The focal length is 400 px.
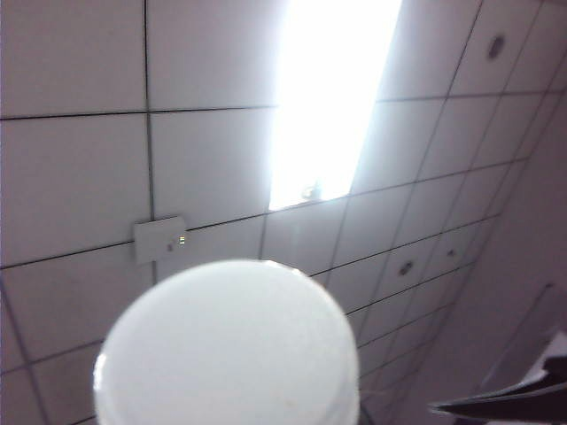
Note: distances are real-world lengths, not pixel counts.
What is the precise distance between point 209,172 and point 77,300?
806 millimetres

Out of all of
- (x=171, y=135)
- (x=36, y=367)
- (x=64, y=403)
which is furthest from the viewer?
(x=64, y=403)

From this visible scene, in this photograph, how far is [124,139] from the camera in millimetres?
1527

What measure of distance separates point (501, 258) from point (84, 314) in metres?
3.449

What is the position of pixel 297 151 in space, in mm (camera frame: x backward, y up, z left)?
(-2047, 302, -44)

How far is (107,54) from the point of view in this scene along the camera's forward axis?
134.8 cm

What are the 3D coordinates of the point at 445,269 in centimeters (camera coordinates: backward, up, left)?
(-374.5, -54.1, -145.0)

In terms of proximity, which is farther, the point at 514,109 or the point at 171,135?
the point at 514,109

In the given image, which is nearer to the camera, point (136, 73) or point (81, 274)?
point (136, 73)

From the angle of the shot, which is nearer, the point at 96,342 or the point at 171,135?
the point at 171,135

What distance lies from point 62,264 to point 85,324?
0.376 meters

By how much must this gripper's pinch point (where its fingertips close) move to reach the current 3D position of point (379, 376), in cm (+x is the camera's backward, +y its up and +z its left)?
(-412.5, -169.0, -95.8)

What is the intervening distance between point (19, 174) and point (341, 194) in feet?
5.284

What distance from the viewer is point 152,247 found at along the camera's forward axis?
6.037 feet

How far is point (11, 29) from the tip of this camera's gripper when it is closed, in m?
1.462

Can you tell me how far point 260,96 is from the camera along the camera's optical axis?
5.772 feet

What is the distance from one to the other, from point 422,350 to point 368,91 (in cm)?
337.3

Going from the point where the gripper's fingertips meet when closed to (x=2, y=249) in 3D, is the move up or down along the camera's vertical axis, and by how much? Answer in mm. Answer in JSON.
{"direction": "down", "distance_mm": 103}

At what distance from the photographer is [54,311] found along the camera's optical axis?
174.7cm

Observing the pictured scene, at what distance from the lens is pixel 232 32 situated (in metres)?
1.543

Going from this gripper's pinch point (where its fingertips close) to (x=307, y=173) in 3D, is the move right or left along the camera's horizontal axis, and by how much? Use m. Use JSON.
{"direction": "right", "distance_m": 0.113}

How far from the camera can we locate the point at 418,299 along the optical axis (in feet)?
12.440

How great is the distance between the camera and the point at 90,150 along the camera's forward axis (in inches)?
58.27

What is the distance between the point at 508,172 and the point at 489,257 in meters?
0.859

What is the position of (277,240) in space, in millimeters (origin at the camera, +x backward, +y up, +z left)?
(-2342, -170, 64)

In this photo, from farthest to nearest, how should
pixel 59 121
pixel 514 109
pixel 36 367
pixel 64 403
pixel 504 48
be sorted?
pixel 514 109, pixel 504 48, pixel 64 403, pixel 36 367, pixel 59 121

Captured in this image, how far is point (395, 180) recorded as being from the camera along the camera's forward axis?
266.5 centimetres
